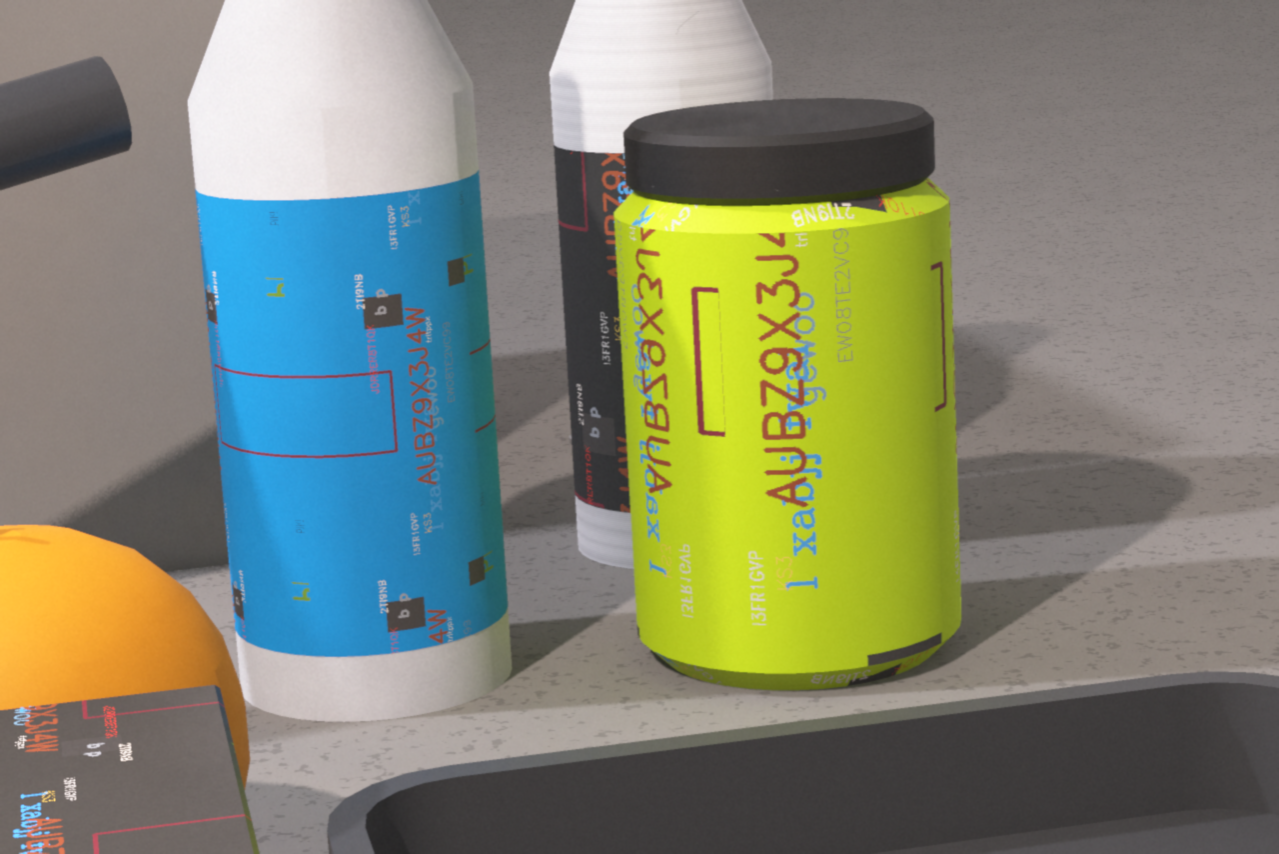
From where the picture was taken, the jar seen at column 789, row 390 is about 592 mm away.
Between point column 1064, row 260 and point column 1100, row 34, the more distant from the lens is point column 1100, row 34.
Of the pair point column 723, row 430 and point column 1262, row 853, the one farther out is point column 723, row 430.
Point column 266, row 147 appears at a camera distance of 583 mm.
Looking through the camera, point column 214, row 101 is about 589 mm away.
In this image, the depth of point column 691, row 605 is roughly 613 mm.
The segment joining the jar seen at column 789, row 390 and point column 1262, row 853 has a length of 148 mm.
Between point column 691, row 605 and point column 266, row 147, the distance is 137 mm.
